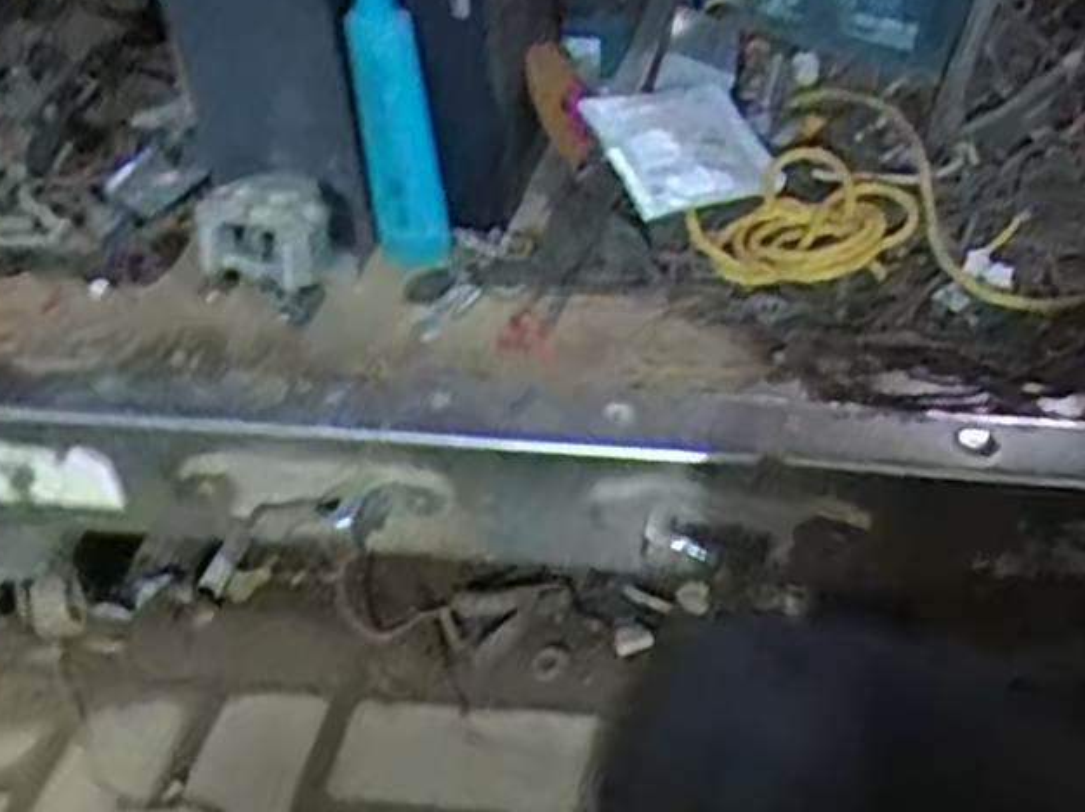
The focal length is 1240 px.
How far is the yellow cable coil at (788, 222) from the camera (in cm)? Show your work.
Edges: (685, 216), (919, 216)
Actual span ~ 15.0 cm
Span in pixels = 919 - 685 = 234 px
Depth = focal length * actual span / span in pixels = 1240 * 15.0 / 234 = 79.5 cm
